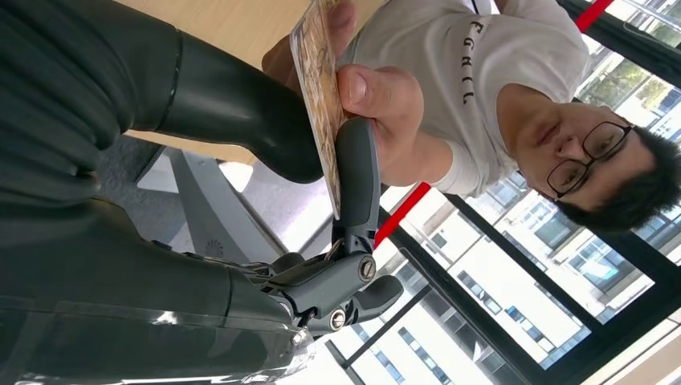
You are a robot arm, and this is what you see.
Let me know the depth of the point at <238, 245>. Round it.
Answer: It's about 1.3 m away.
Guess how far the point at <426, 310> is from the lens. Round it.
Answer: The camera is 3.7 m from the point at <426, 310>.
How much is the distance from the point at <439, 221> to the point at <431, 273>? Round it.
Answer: I'd say 0.7 m.
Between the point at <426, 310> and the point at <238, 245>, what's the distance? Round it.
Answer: I get 2.9 m.
